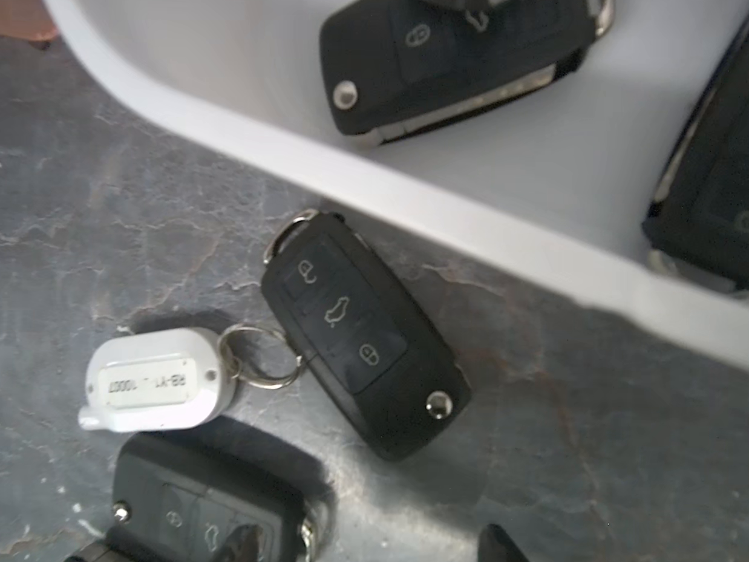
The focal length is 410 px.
> To move the white tag at (156, 382) onto the spot of the black three-button car key at (422, 65) by the shortest path, which way does it go in the image, left or right?
Right
> Is a leftward move in the image the correct choice for getting from the black three-button car key at (422, 65) to the white tag at (156, 382)?
Yes
